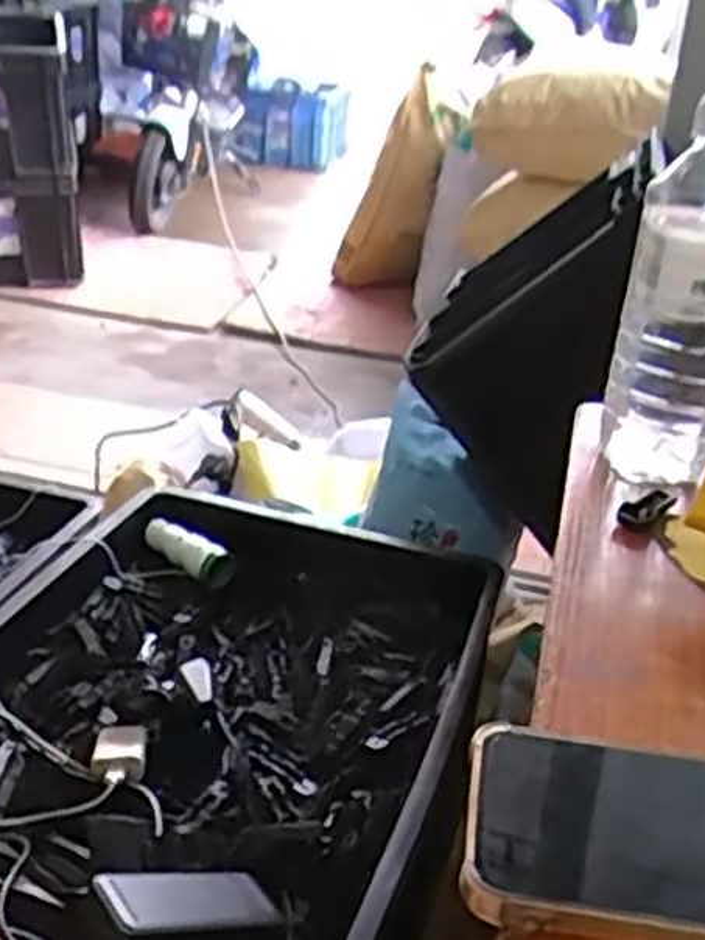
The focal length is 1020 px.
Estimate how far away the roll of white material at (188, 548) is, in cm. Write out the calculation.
Opposite edges: (144, 529), (232, 575)
Actual size ≈ 10.5 cm
Apparent size = √((232 − 144)² + (575 − 529)²) = 99 px
Depth = focal length × actual size ÷ apparent size = 1020 × 10.5 ÷ 99 = 108.2 cm
